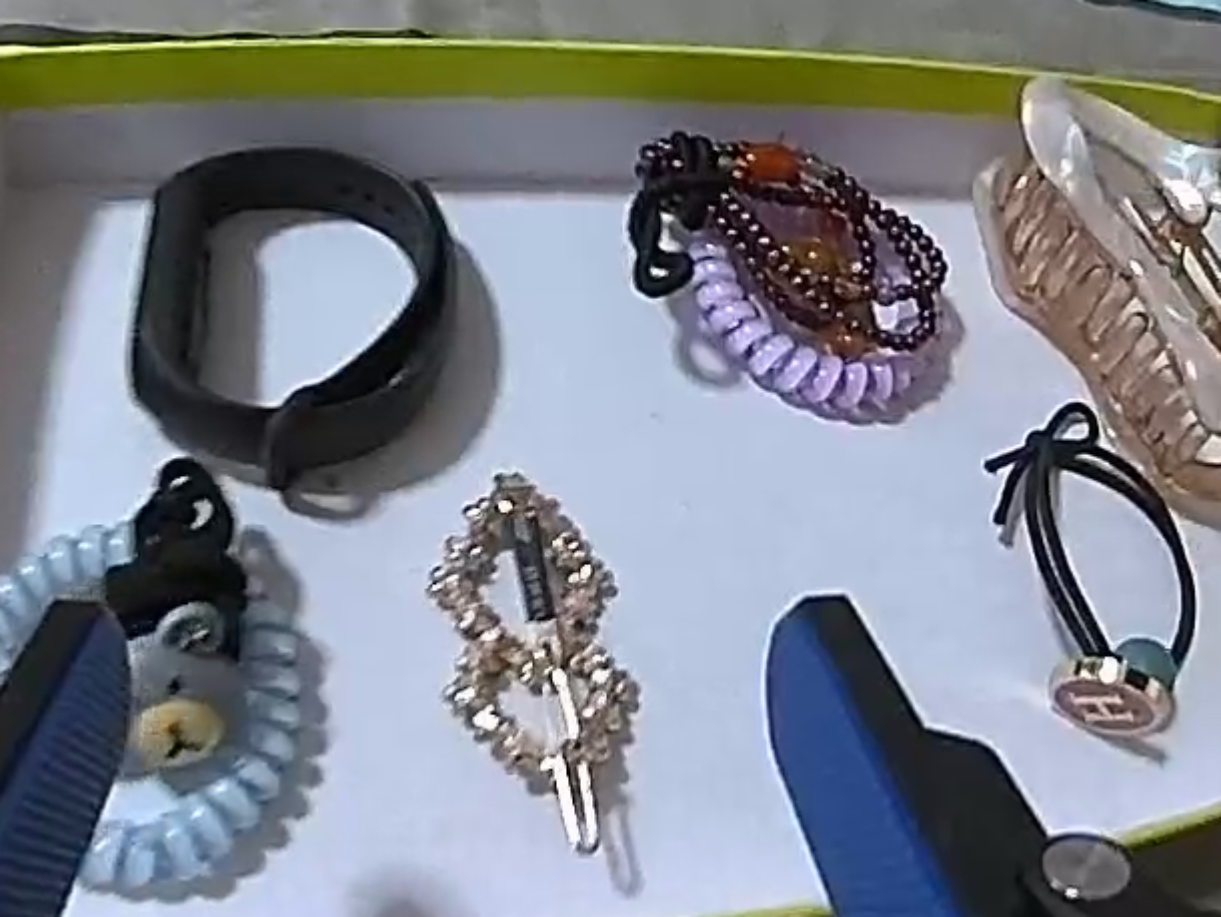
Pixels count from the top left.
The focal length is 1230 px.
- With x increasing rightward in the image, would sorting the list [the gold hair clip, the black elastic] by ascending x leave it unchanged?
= yes
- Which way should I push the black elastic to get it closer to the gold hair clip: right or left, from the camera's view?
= left
